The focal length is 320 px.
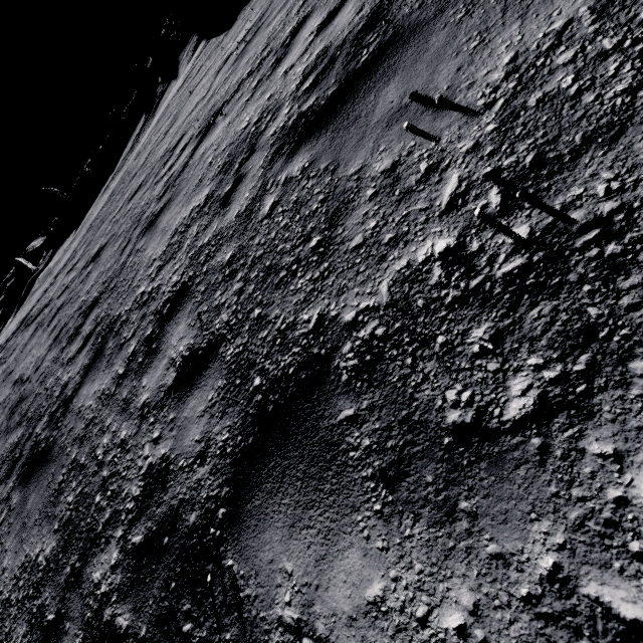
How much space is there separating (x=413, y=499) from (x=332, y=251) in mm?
1358

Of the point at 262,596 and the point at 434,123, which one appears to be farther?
the point at 434,123

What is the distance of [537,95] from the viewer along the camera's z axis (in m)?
1.41

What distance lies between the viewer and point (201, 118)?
6641mm

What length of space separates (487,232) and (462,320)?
1.30ft

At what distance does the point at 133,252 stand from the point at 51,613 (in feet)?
16.1

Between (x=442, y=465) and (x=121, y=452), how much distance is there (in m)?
2.85

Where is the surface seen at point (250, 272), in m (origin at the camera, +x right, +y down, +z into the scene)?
(-0.55, -0.38, 2.51)

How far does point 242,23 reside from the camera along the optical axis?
8898 millimetres

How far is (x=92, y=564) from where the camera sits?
2445 mm

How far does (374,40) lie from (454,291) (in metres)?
2.51

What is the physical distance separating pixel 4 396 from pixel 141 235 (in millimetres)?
7300

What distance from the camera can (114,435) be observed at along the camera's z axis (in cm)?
307

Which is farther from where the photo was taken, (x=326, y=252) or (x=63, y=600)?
(x=63, y=600)

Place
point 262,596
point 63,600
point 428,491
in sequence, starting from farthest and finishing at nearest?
point 63,600
point 262,596
point 428,491

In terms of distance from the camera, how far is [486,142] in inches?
59.1

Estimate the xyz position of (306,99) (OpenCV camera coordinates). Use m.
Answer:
(-0.14, -2.12, 3.08)

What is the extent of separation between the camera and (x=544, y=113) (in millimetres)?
1359

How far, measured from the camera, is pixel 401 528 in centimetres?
114

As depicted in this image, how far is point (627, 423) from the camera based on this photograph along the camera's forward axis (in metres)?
0.86

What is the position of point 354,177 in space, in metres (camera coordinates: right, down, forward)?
(0.21, -0.93, 2.08)

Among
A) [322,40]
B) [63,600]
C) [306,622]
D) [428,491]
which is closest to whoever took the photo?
[428,491]

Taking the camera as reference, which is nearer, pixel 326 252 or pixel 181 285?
pixel 326 252
